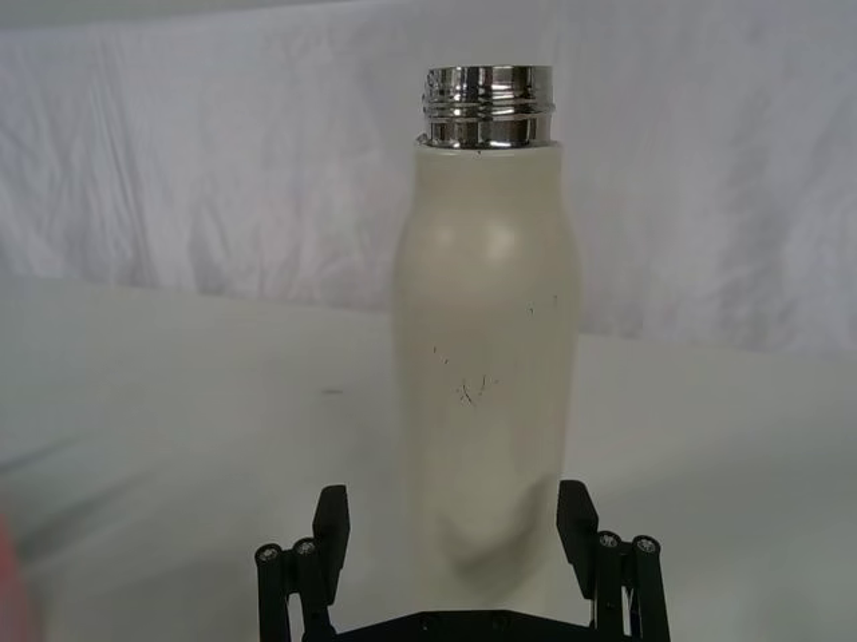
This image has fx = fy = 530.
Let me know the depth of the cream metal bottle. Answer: The depth of the cream metal bottle is 15.2 cm.
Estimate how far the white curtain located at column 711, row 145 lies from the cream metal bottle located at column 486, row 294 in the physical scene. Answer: Going straight from the cream metal bottle located at column 486, row 294 to the white curtain located at column 711, row 145 covers 43.2 cm.
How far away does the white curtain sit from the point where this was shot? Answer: The picture puts the white curtain at a depth of 47.6 cm.
